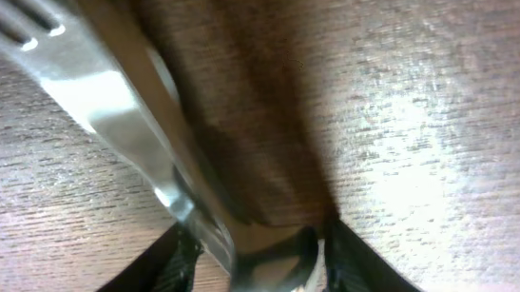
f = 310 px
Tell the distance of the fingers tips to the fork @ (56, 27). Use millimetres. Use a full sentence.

The fork @ (56, 27) sits 75 mm from the gripper's fingertips.

